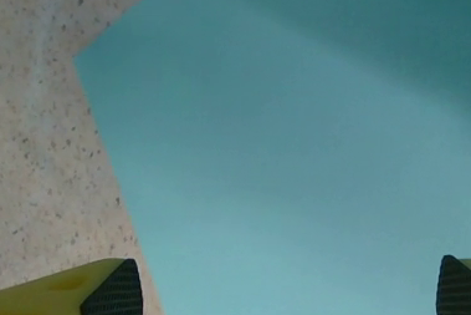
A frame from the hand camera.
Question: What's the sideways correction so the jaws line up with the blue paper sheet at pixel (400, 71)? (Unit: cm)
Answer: right 2.9 centimeters

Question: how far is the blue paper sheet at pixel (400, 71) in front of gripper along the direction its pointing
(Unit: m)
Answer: 0.050 meters

